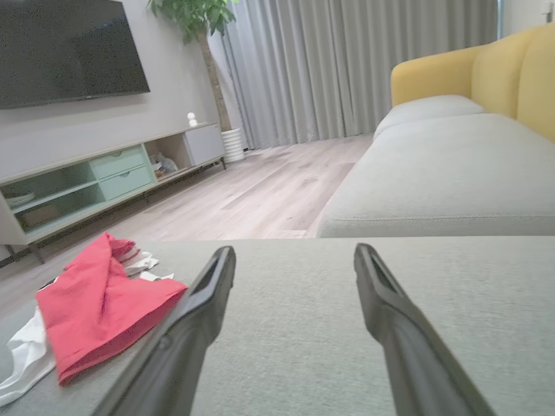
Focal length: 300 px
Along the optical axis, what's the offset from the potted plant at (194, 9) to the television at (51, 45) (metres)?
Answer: -1.01 m.
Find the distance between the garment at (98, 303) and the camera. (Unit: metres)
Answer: 0.32 m.
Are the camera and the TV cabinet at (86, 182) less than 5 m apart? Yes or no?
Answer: Yes.
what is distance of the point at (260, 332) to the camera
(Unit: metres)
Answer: 0.27 m.
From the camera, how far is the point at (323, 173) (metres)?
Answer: 2.26 m.
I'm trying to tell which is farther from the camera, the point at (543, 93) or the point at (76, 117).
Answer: The point at (76, 117).
